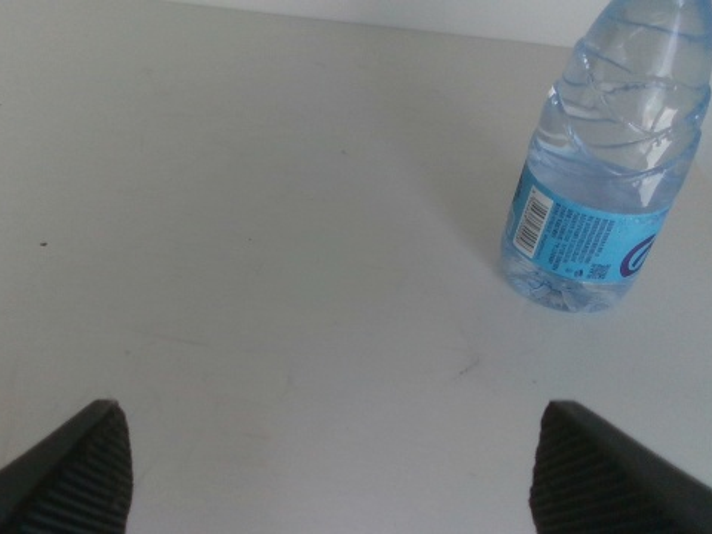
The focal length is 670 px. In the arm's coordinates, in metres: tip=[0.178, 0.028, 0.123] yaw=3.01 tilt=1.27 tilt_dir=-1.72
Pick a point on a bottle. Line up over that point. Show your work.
Bottle: pixel (616, 138)
Going straight down, the gripper lands: below the image
Error right in the image ~ 0.115 m
Error up in the image ~ 0.166 m
Image right, in the arm's axes = (cos(yaw), sin(yaw)) = (cos(3.01), sin(3.01)) = (-0.991, 0.131)
Image up, in the arm's axes = (-sin(yaw), cos(yaw)) = (-0.131, -0.991)
Move = error right * image right + error up * image up = 0.115 * (-0.991, 0.131) + 0.166 * (-0.131, -0.991) = (-0.136, -0.149) m
Target = tip + move = (0.178, 0.028) + (-0.136, -0.149) = (0.042, -0.121) m
Distance to move = sqrt((-0.136)**2 + (-0.149)**2) = 0.202 m
Already lined up (within 0.02 m)? 0.202 >= 0.02, so no
